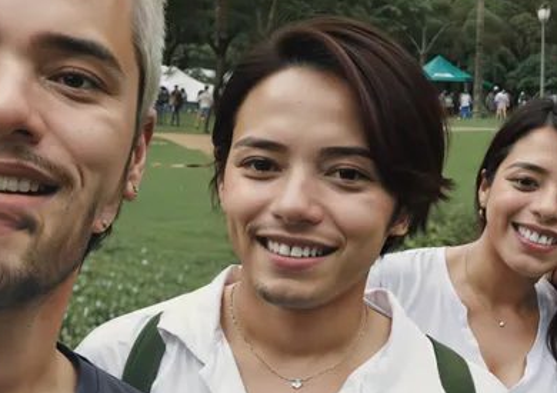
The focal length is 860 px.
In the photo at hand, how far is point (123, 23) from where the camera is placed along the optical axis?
1343 millimetres

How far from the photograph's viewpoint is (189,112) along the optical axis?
96.7 feet

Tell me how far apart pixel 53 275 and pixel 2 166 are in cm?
16

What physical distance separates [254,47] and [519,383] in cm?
123

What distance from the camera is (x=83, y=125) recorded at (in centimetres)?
122

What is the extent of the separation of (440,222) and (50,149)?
5979mm

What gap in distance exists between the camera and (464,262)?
110 inches

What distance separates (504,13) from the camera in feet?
111

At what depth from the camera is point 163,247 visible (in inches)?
230

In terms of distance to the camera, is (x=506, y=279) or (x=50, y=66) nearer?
(x=50, y=66)

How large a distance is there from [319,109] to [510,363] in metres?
1.17

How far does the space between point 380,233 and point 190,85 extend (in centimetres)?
3065

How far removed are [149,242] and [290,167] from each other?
4.28 m

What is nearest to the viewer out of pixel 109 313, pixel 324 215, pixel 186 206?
pixel 324 215

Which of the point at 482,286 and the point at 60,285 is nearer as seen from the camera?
the point at 60,285

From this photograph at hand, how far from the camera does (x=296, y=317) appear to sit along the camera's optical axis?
183 cm

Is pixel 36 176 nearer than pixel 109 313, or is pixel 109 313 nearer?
pixel 36 176

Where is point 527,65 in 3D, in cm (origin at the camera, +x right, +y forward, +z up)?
(973, 3402, 513)

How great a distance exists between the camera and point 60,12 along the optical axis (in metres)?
1.23

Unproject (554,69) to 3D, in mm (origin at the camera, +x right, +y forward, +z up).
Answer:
(10527, 33226, 4847)

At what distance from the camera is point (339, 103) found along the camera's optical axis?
1.75 metres

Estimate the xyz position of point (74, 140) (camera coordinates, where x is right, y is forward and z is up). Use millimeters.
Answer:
(-286, 1207, 78)

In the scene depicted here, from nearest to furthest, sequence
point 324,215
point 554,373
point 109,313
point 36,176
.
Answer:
point 36,176 → point 324,215 → point 554,373 → point 109,313
